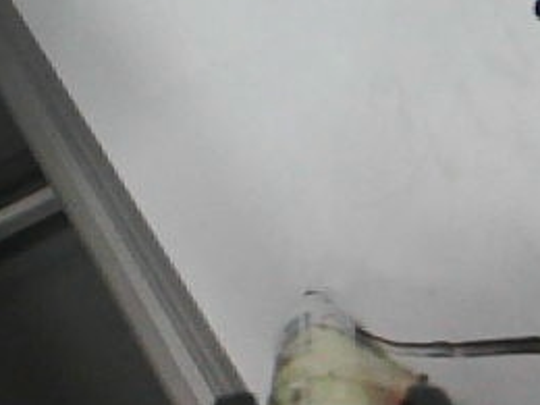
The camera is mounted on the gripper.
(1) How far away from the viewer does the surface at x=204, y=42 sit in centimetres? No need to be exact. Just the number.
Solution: 24
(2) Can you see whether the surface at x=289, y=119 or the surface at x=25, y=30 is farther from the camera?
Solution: surface at x=25, y=30
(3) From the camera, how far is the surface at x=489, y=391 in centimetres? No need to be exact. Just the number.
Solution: 18
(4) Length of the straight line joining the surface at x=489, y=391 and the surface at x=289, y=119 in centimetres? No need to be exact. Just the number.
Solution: 7
